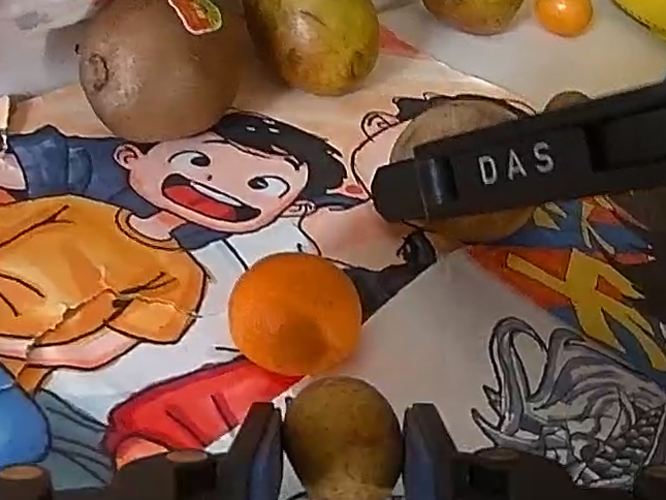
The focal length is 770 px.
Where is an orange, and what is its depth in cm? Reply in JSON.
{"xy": [296, 311], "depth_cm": 19.1}
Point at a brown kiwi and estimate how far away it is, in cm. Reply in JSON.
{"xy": [159, 59], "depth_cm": 24.7}
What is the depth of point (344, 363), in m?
0.198
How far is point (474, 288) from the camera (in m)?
0.228
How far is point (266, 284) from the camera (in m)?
0.192
